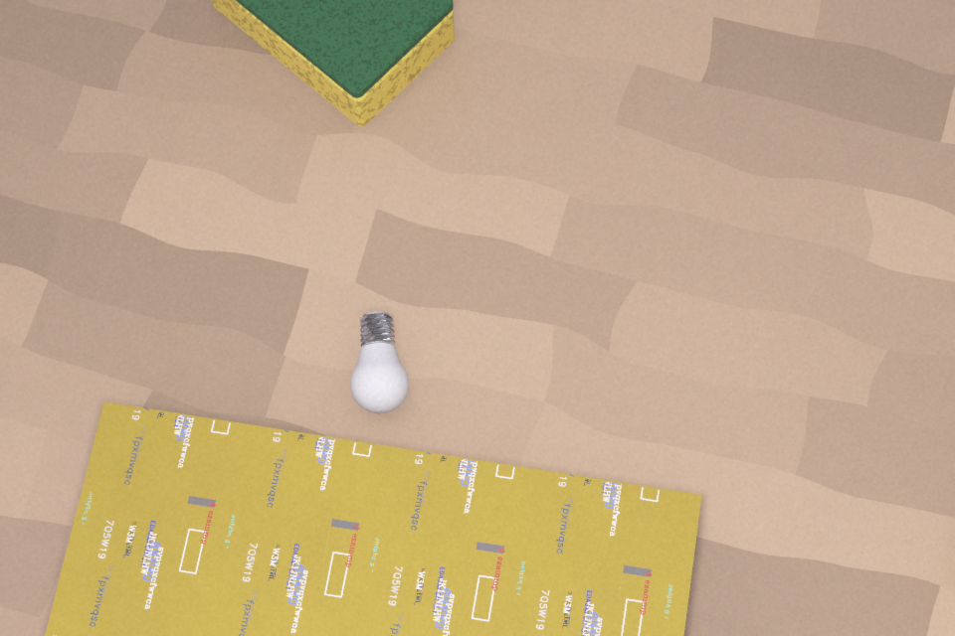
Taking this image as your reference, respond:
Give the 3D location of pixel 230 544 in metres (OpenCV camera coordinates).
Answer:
(-0.093, 0.086, 0.708)

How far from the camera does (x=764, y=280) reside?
2.538 ft

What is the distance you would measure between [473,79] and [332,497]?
0.203 meters

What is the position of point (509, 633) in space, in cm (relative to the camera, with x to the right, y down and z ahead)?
(1.2, 11.7, 69.4)

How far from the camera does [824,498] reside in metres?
0.739

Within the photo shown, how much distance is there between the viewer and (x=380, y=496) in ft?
2.344

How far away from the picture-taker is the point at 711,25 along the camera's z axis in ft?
2.684

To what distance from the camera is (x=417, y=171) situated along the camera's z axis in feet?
2.605

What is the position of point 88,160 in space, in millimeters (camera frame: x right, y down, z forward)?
(-166, -67, 798)

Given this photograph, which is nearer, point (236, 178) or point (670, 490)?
point (670, 490)

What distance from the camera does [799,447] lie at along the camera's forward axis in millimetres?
747

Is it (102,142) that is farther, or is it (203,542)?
(102,142)

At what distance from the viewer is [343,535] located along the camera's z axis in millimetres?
709

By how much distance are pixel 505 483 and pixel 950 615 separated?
0.587ft

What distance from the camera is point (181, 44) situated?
2.684 ft

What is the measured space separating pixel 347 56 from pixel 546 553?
0.738 ft

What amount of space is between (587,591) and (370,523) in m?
0.086

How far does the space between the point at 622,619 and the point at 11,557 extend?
0.240 m

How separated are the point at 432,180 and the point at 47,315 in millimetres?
169

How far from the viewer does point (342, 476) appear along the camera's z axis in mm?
718
